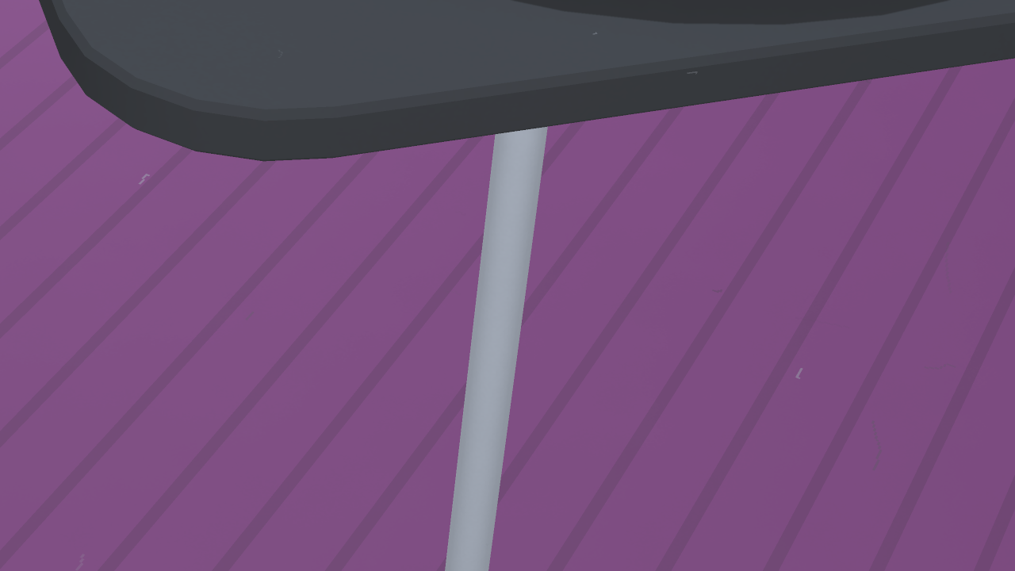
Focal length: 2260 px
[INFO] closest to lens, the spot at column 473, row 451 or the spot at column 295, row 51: the spot at column 295, row 51
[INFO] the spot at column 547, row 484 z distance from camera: 648 millimeters
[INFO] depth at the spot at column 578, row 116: 293 millimeters
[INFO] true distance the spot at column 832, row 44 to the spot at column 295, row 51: 72 millimeters
